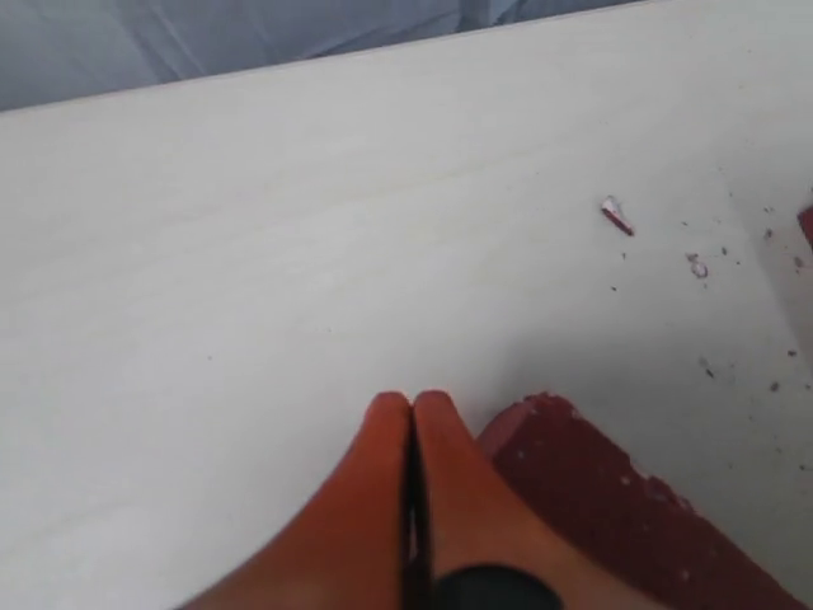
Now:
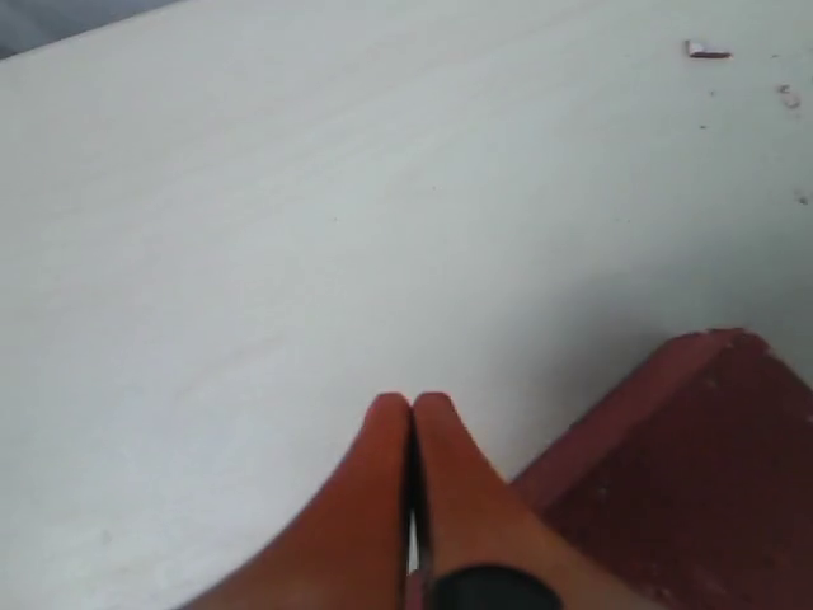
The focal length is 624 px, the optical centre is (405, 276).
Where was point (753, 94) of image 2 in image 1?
[663, 260]
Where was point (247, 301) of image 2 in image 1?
[97, 449]
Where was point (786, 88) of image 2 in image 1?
[695, 257]
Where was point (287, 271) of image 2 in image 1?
[153, 414]
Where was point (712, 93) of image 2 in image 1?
[623, 255]
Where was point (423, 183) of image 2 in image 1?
[323, 322]
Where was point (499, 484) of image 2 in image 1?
on the gripper
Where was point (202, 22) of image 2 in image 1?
[93, 123]
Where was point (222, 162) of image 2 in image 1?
[93, 278]
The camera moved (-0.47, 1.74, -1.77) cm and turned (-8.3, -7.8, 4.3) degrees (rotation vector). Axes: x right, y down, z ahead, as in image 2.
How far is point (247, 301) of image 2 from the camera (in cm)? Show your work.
In image 1: (97, 449)
Lens distortion: small
Corrected for the turn = (97, 449) rotated by (8.3, 7.8, -4.3) degrees = (213, 366)
Parallax in y = 366 - 301 = 65 px
Pixels from centre = 366 - 276 = 90 px
Depth = (focal length * move down - pixels from centre * move ahead) / parallax = (624 * 1.74 - 90 * (-1.77)) / 65 = (1085.76 - (-159.3)) / 65 = 1245.06 / 65 = 19.2 cm
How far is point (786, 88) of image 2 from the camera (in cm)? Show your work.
In image 1: (695, 257)
Lens distortion: small
Corrected for the turn = (695, 257) rotated by (8.3, 7.8, -4.3) degrees = (807, 133)
Parallax in y = 133 - 88 = 45 px
Pixels from centre = 133 - 276 = -143 px
Depth = (focal length * move down - pixels from centre * move ahead) / parallax = (624 * 1.74 - (-143) * (-1.77)) / 45 = (1085.76 - 253.11) / 45 = 832.65 / 45 = 18.5 cm
